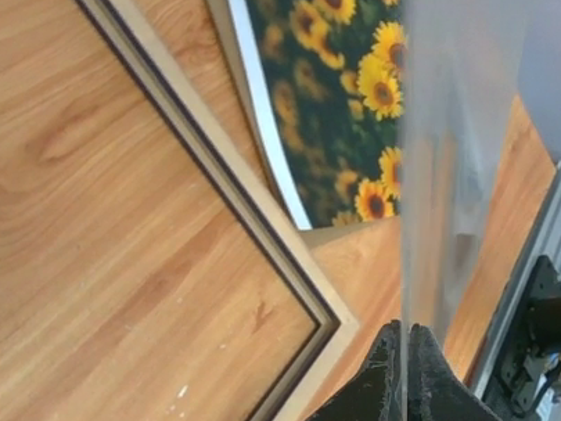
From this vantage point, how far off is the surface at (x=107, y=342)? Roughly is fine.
35 cm
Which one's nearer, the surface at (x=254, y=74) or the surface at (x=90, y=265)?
The surface at (x=90, y=265)
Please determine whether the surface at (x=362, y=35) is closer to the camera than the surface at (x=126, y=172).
No
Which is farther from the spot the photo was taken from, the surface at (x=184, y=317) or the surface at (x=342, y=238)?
The surface at (x=342, y=238)
